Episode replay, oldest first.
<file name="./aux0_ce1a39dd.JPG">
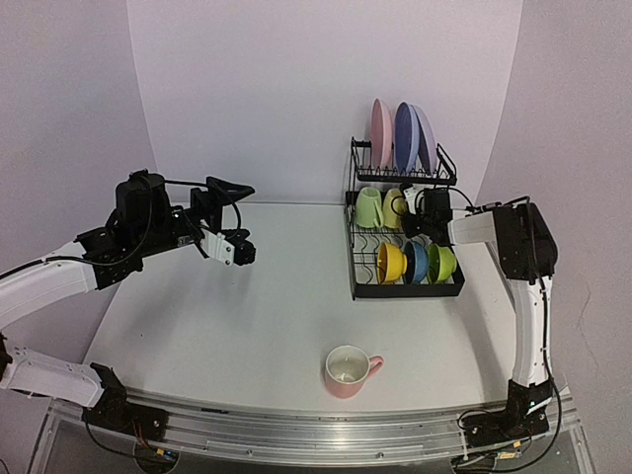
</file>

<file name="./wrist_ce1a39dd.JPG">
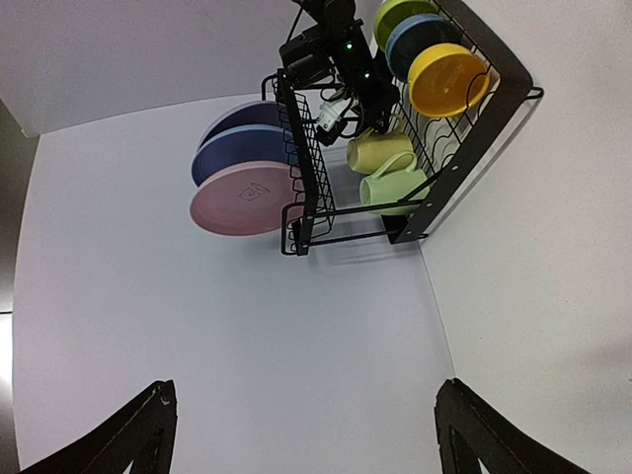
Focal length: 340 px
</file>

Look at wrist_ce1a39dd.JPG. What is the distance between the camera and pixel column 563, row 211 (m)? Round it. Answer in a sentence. Seen from the camera, pixel column 563, row 211 lies at a depth of 0.29 meters.
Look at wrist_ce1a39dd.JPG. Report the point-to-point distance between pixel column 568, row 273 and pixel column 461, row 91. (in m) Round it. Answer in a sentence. A straight line from pixel column 568, row 273 to pixel column 461, row 91 would be 0.26 meters long.
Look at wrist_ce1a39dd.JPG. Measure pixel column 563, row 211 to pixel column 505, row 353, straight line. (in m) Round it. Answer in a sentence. As the crow flies, pixel column 563, row 211 to pixel column 505, row 353 is 0.23 meters.
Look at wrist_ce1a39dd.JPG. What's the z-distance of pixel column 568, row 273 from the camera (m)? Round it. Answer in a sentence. In camera coordinates, pixel column 568, row 273 has a depth of 0.29 meters.
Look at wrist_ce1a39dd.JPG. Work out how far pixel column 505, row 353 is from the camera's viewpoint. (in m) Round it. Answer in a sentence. Seen from the camera, pixel column 505, row 353 lies at a depth of 0.41 meters.
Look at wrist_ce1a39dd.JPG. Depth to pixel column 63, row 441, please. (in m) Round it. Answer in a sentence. The estimated depth of pixel column 63, row 441 from the camera is 0.45 meters.
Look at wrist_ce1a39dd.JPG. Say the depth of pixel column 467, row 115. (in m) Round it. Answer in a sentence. The estimated depth of pixel column 467, row 115 from the camera is 0.41 meters.
